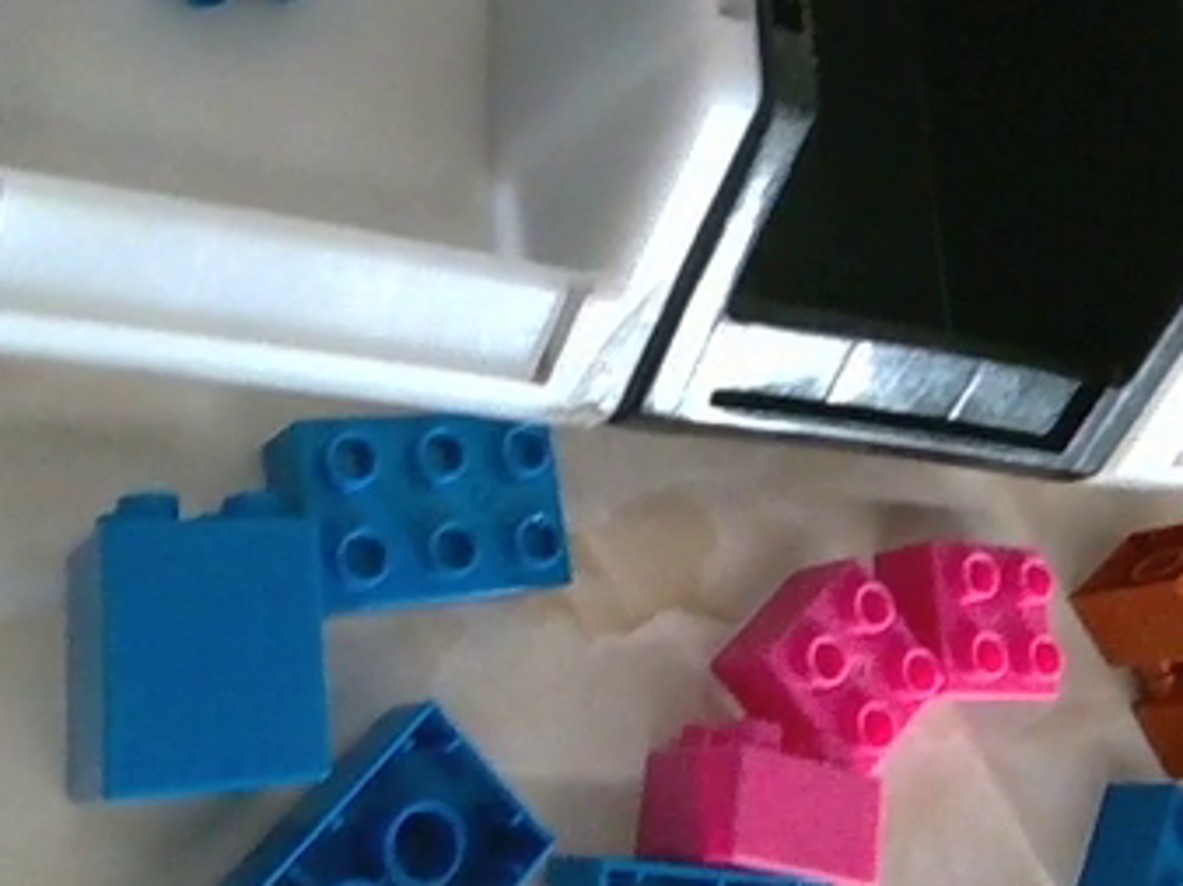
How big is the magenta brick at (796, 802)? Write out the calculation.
Real span ≈ 4.3 cm
Opposite edges: (644, 779), (879, 815)
Apparent span = √((879 − 644)² + (815 − 779)²) = 238 px
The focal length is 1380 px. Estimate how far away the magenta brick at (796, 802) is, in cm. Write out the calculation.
Distance = focal length × real span ÷ apparent span = 1380 × 4.3 ÷ 238 = 24.9 cm
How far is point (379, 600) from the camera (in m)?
0.223
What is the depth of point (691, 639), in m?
0.272
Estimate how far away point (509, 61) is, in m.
0.278
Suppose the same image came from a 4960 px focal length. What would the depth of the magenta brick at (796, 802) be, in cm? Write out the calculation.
Distance = focal length × real span ÷ apparent span = 4960 × 4.3 ÷ 238 = 89.6 cm
